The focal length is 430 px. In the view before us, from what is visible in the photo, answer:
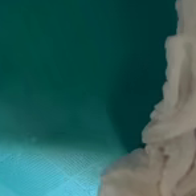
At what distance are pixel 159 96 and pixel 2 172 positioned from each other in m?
0.039

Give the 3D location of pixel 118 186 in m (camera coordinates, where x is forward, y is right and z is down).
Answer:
(0.085, 0.004, 0.017)

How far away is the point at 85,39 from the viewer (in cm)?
7.9

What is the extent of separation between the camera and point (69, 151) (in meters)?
0.094

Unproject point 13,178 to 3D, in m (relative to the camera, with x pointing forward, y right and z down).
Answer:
(0.100, -0.017, 0.017)

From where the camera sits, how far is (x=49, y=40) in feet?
0.264

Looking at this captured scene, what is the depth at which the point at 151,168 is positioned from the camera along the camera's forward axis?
0.082 metres

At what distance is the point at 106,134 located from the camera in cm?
9.0

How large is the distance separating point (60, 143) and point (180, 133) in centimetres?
2.7

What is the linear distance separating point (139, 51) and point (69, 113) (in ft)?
0.064

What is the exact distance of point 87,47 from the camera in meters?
0.080

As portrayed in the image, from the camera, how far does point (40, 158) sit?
0.314ft

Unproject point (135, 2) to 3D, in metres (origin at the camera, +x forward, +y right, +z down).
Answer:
(0.075, 0.007, -0.017)

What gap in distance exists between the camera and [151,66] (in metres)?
0.081

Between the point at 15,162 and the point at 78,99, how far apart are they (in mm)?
21

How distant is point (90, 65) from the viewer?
82 mm
